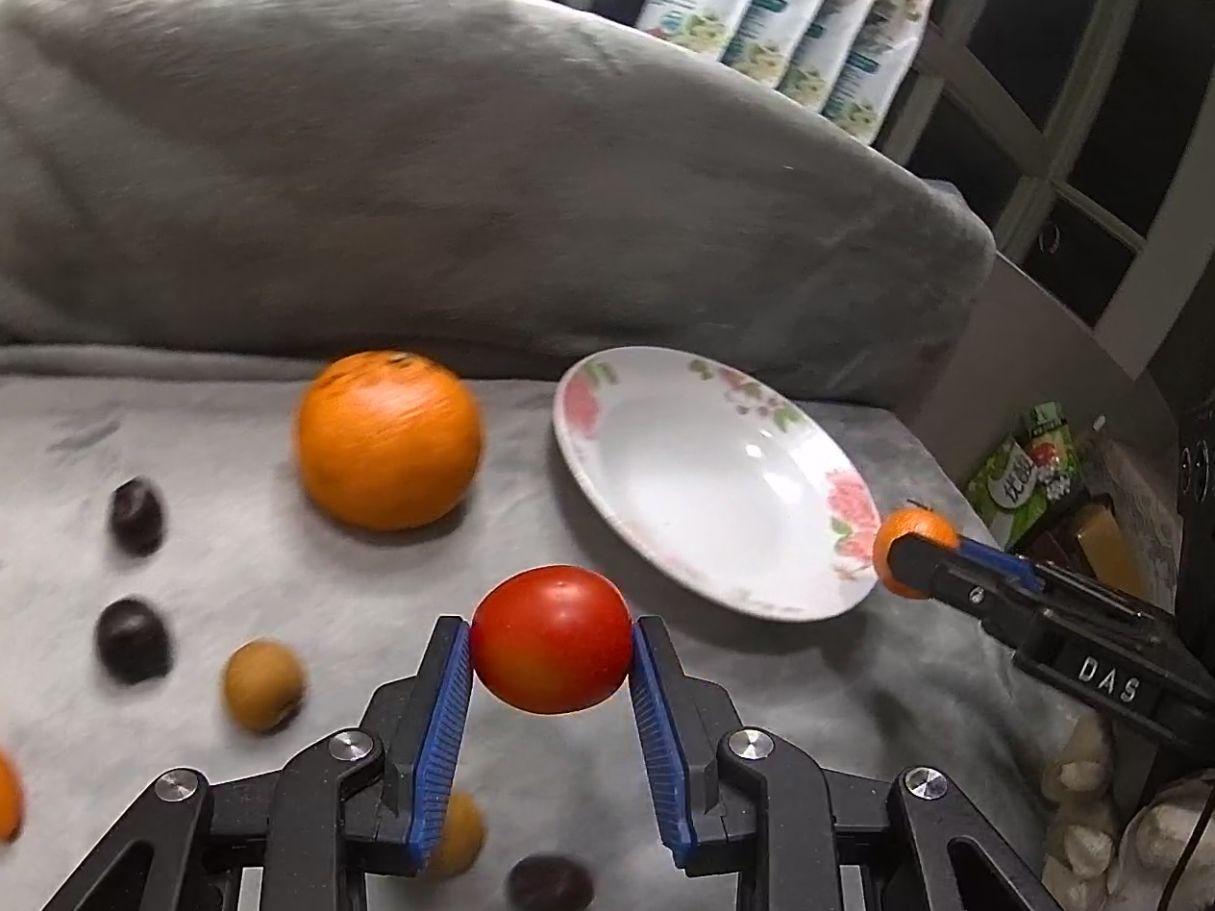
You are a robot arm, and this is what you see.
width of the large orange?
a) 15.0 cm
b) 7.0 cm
b)
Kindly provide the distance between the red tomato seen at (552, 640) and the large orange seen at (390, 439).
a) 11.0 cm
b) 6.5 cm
a)
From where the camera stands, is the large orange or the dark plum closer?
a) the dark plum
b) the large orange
a)
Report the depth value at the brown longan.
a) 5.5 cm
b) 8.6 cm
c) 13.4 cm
c)
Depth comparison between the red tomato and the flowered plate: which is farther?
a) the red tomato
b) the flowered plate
b)
